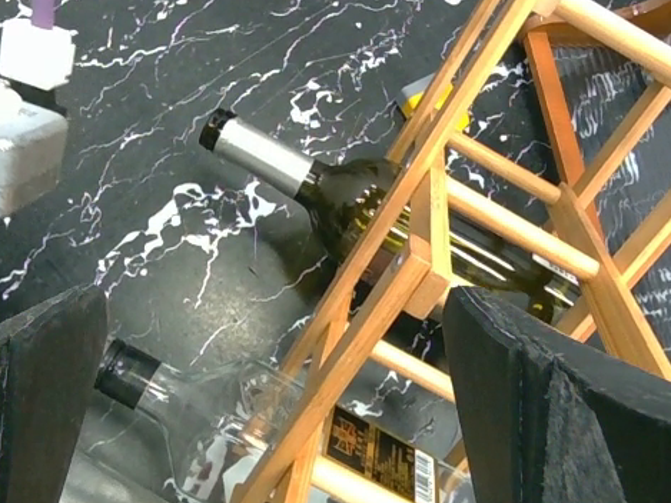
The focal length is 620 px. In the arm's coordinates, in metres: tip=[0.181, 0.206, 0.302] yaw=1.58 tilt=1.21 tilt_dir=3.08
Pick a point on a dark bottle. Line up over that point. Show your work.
Dark bottle: at (332, 182)
Where the gripper would land: (214, 387)
Gap right in the picture ≈ 0.061 m
Gap up in the picture ≈ 0.114 m
Picture right, in the arm's axes = (cos(yaw), sin(yaw)) = (cos(1.58), sin(1.58)) = (-0.009, 1.000)
Picture up, in the arm's axes = (-sin(yaw), cos(yaw)) = (-1.000, -0.009)
Move = gap right * picture right + gap up * picture up = 0.061 * (-0.009, 1.000) + 0.114 * (-1.000, -0.009) = (-0.115, 0.060) m
Target = tip + move = (0.181, 0.206) + (-0.115, 0.060) = (0.066, 0.266) m
Length of the move = sqrt((-0.115)^2 + 0.060^2) = 0.130 m
Lined up before moving (within 0.02 m)? 0.130 >= 0.02, so no
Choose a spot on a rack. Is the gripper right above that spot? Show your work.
Rack: at (431, 247)
Where the gripper would land: (214, 387)
Gap right in the picture ≈ 0.065 m
Gap up in the picture ≈ 0.033 m
Picture right, in the arm's axes = (cos(yaw), sin(yaw)) = (cos(1.58), sin(1.58)) = (-0.009, 1.000)
Picture up, in the arm's axes = (-sin(yaw), cos(yaw)) = (-1.000, -0.009)
Move = gap right * picture right + gap up * picture up = 0.065 * (-0.009, 1.000) + 0.033 * (-1.000, -0.009) = (-0.034, 0.065) m
Target = tip + move = (0.181, 0.206) + (-0.034, 0.065) = (0.147, 0.271) m
Length of the move = sqrt((-0.034)^2 + 0.065^2) = 0.073 m
Lined up (within 0.02 m)? 0.073 >= 0.02, so no
